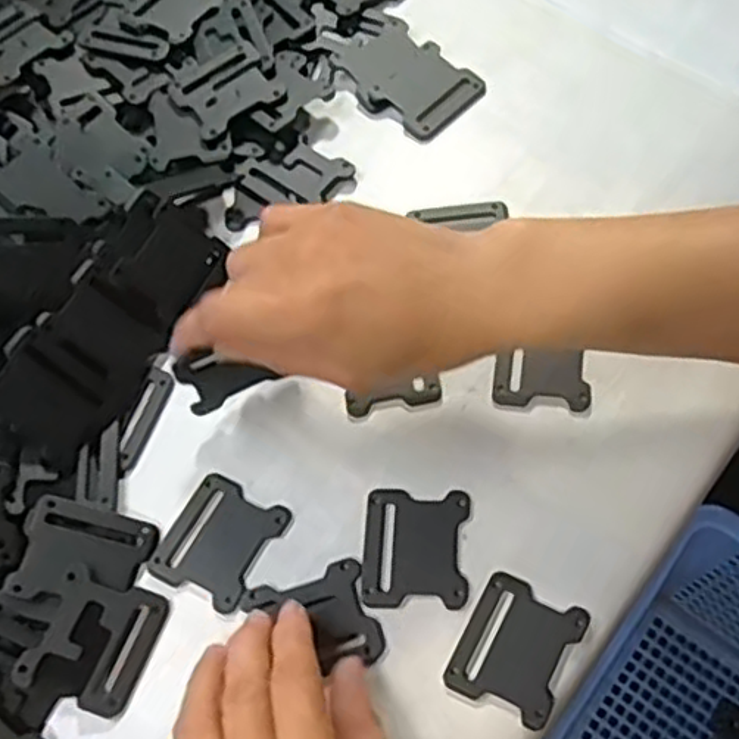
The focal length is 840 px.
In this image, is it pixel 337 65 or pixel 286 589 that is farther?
pixel 337 65

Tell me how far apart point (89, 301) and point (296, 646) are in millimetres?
189

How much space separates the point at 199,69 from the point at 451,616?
0.32 metres

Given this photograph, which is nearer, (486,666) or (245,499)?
(486,666)

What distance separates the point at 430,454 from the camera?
14.40 inches

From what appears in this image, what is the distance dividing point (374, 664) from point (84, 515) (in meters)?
0.14

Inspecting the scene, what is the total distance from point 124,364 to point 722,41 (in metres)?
0.36

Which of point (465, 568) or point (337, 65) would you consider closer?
point (465, 568)

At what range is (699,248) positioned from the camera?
29.7cm

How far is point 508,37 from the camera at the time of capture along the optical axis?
0.48 metres

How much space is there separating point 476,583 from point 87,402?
18.8 cm

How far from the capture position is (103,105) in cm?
46.6

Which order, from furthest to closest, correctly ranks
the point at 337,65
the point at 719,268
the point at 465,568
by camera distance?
the point at 337,65, the point at 465,568, the point at 719,268

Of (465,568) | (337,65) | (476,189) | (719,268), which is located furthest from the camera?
(337,65)

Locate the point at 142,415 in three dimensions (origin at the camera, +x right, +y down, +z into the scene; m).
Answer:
(-0.104, 0.022, 0.395)

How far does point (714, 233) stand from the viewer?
0.30 meters

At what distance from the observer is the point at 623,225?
1.029ft

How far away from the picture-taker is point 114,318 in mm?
400

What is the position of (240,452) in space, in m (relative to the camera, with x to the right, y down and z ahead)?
(-0.057, 0.038, 0.380)

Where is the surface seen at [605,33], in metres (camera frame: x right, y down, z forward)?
(0.134, -0.188, 0.485)

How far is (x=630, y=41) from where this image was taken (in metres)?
0.48

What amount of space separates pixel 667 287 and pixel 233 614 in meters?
0.21

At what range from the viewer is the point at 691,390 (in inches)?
14.10
